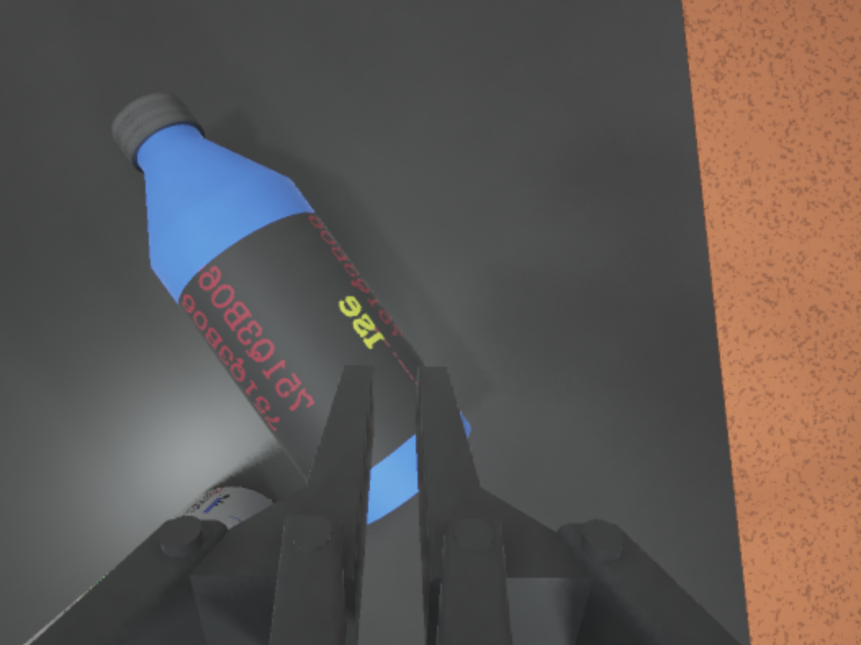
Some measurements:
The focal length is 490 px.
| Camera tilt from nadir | 5 deg |
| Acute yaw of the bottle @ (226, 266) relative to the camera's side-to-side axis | 54 deg |
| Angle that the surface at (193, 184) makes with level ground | 29 deg |
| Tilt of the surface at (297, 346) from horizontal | 0 deg |
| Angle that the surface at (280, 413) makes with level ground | 38 deg |
